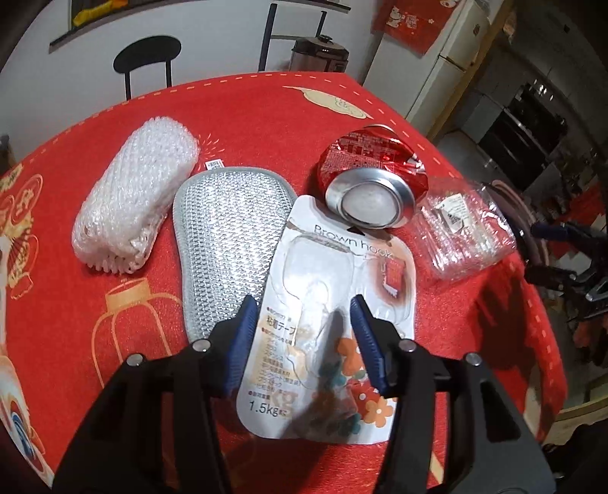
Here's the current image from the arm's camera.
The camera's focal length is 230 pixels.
How far away from the viewer does the surface at (151, 206) sit (centimetres)? Use a full sentence.
Along the camera's viewing axis, the surface at (151, 206) is 12.1 cm out.
How far away from the viewer does the surface at (431, 82) sit (centimetres)? Use a full sentence.
Along the camera's viewing axis, the surface at (431, 82) is 99.4 cm out.
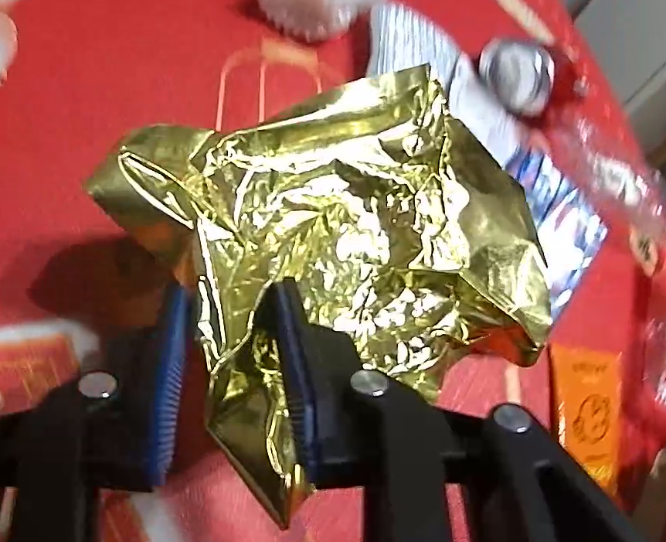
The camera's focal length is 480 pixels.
How far away from the viewer does the surface at (70, 235) sit (centimetres)? Use a full sentence.
Along the camera's viewing axis, the surface at (70, 235) is 19.1 cm out.
How far away from the viewer does the surface at (142, 350) sit (centimetres)? Use a full sentence.
Along the camera's viewing axis, the surface at (142, 350) is 8.7 cm out.
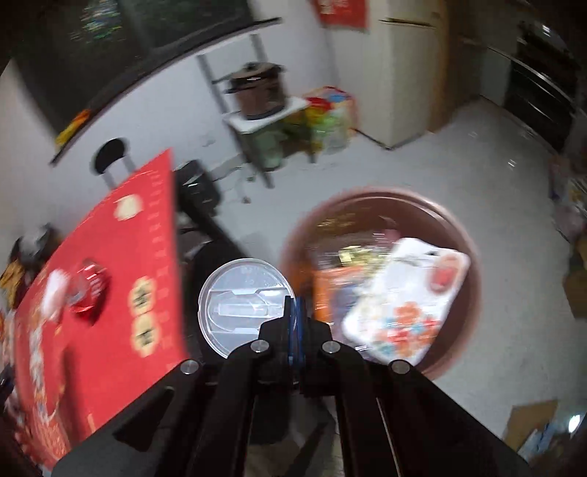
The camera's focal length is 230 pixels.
How far away from the viewer does the surface at (247, 251) sit (centimetres)? Use a full sentence.
Along the camera's viewing axis, the surface at (247, 251) is 114.5 cm out.
How far away from the viewer does the surface at (370, 335) sit (centimetres)? Use a full sentence.
Along the camera's viewing axis, the surface at (370, 335) is 24.4 cm out.
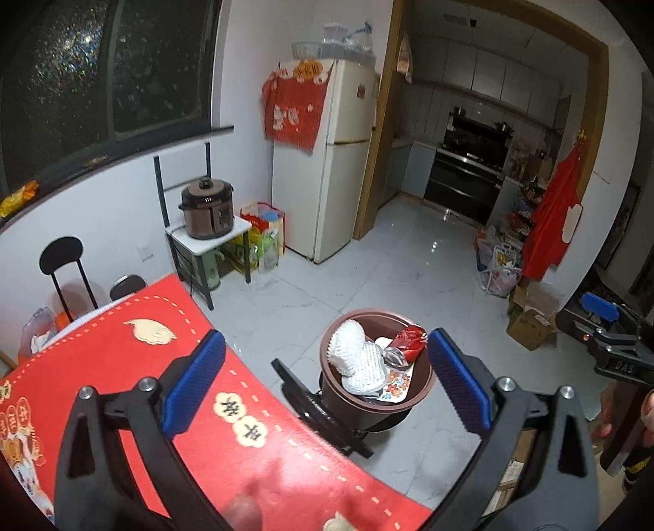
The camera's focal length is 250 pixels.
How far away from the viewer does the surface at (288, 240) sit (centimetres)? Use a full sentence.
Along the camera's viewing axis, the surface at (288, 240) is 186.9 cm out.
How far away from the viewer does the surface at (230, 446) sit (centimetres)? Use a full sentence.
Along the camera's viewing axis, the surface at (230, 446) is 28.4 cm out.
